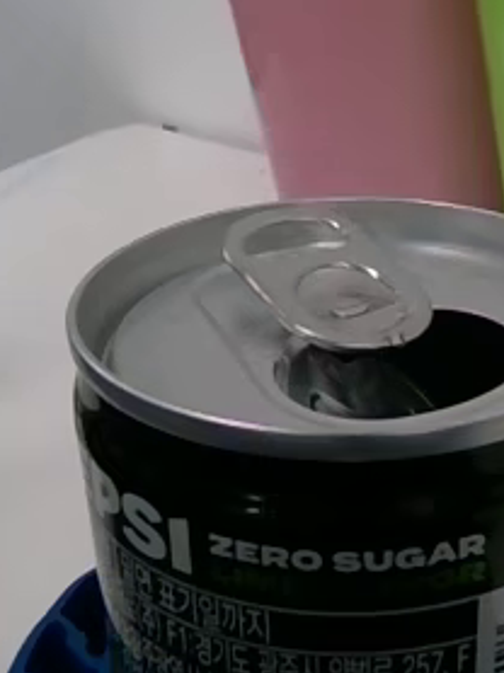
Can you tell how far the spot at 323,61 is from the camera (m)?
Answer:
0.406 m.
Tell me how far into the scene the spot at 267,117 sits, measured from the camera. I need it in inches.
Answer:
18.0 in.
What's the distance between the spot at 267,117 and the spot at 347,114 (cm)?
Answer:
5.4 cm.
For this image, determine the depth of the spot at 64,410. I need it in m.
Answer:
0.516 m.
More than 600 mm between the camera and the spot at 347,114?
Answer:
No.
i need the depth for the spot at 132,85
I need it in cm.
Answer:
92.8 cm.
